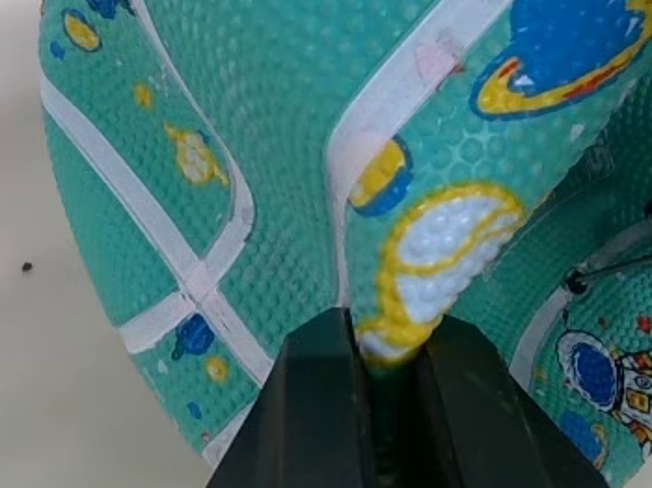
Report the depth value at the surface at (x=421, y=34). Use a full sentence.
The range from the camera to the surface at (x=421, y=34) is 7.7 centimetres.
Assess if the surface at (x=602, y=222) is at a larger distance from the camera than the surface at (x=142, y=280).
yes
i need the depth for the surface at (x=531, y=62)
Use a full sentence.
The surface at (x=531, y=62) sits 7.7 centimetres from the camera.
